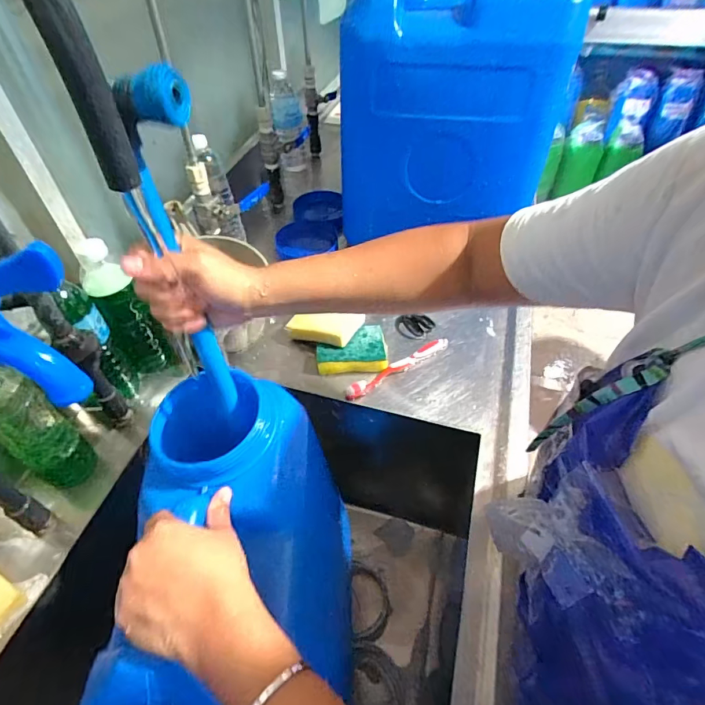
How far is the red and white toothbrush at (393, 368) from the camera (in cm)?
65.0
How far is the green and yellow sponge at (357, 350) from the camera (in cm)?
65.8
